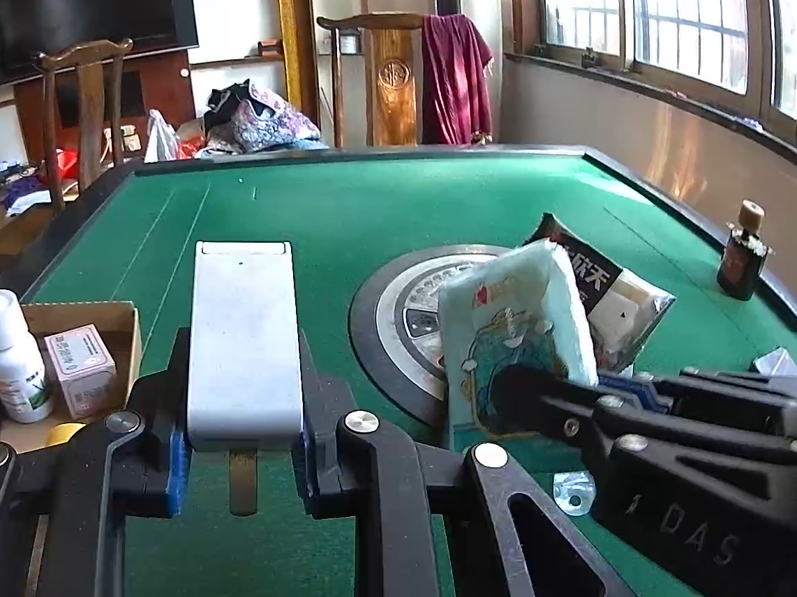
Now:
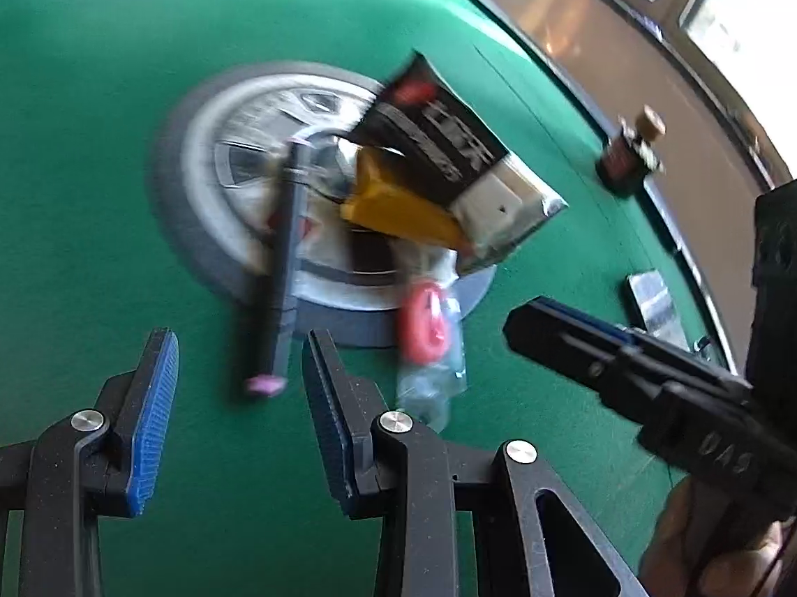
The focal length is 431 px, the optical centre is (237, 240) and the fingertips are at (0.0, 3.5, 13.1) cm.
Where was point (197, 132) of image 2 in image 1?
[386, 303]
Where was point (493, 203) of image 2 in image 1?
[614, 312]
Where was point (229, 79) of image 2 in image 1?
[407, 263]
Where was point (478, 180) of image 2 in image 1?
[602, 298]
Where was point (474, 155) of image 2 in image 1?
[595, 279]
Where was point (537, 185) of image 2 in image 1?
[648, 290]
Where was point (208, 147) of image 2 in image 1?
[396, 312]
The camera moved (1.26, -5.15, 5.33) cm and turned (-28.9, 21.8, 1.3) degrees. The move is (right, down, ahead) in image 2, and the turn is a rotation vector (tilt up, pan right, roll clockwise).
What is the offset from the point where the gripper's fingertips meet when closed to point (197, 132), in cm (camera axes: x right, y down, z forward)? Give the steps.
Same point in image 1: (386, 303)
Lens distortion: too large to triangulate
Estimated depth ≈ 26.3 cm
Right of the camera ≈ -2.5 cm
Down from the camera ≈ -6.8 cm
From the fingertips = (right, down, depth) − fingertips = (-2.5, -6.8, 26.3) − (0.0, 3.5, 13.1) = (-2.5, -10.3, 13.2) cm
Between the fingers? no
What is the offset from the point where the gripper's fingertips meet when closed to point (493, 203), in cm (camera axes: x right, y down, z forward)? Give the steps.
Same point in image 1: (614, 312)
Lens distortion: too large to triangulate
Estimated depth ≈ 18.4 cm
Right of the camera ≈ 12.6 cm
Down from the camera ≈ -1.8 cm
From the fingertips = (right, down, depth) − fingertips = (12.6, -1.8, 18.4) − (0.0, 3.5, 13.1) = (12.6, -5.3, 5.3) cm
Between the fingers? no
